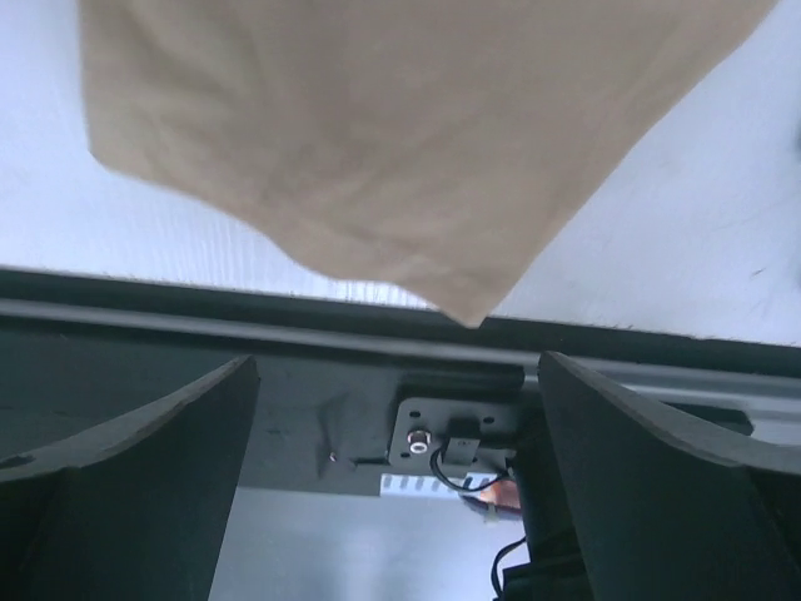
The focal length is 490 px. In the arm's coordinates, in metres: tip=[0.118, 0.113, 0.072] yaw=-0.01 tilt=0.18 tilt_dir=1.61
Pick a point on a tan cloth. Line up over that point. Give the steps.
Tan cloth: at (413, 143)
Where the gripper would land: (399, 231)
Gap right in the image ~ 0.006 m
Gap up in the image ~ 0.037 m
Image right, in the arm's axes = (cos(yaw), sin(yaw)) = (cos(-0.01), sin(-0.01)) = (1.000, -0.010)
Image up, in the arm's axes = (-sin(yaw), cos(yaw)) = (0.010, 1.000)
Move = gap right * image right + gap up * image up = 0.006 * (1.000, -0.010) + 0.037 * (0.010, 1.000) = (0.006, 0.037) m
Goal = tip + move = (0.118, 0.113) + (0.006, 0.037) = (0.124, 0.150) m
Distance to move = sqrt(0.006**2 + 0.037**2) = 0.037 m
Lined up before the move (within 0.02 m)? 0.037 >= 0.02, so no
